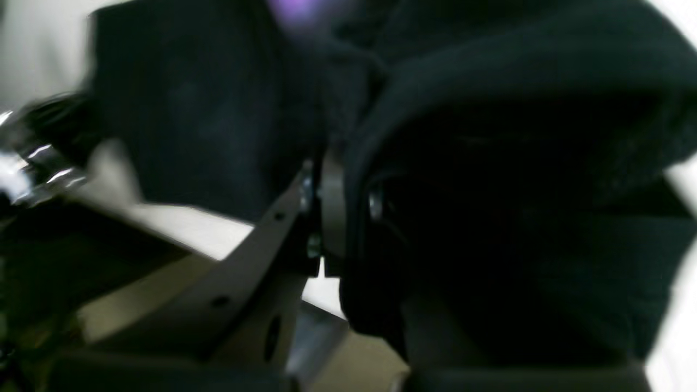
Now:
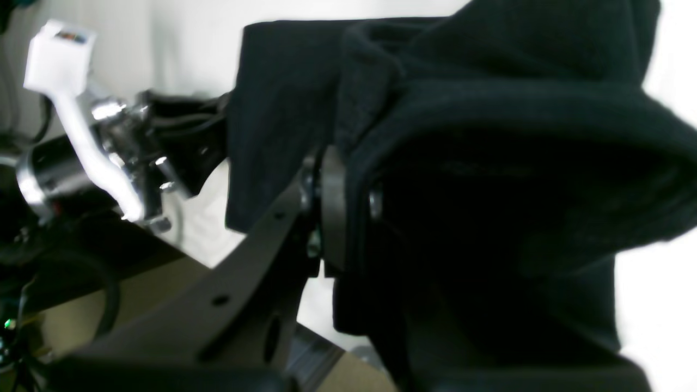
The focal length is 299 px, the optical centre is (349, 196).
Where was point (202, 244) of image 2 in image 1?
[177, 233]
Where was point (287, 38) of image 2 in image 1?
out of view
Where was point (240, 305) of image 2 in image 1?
on the gripper
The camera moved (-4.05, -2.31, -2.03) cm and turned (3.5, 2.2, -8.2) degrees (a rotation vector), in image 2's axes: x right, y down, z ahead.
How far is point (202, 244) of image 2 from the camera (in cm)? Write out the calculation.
In image 1: (177, 233)
Lens distortion: small
Without the rotation = (177, 233) rotated by (-3.5, -2.2, 8.2) degrees = (155, 226)
Shift in x = 155 − 202 = -47 px
Pixels from centre = 155 − 349 = -194 px
Depth = (focal length × move right − pixels from centre × move ahead) ÷ shift = (299 × (-4.05) − (-194) × (-2.03)) ÷ (-47) = (-1210.95 − 393.82) ÷ (-47) = -1604.77 ÷ (-47) = 34.1 cm
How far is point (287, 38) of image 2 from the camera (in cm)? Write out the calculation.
In image 1: out of view, so can't triangulate
Estimated depth ≈ 20.9 cm
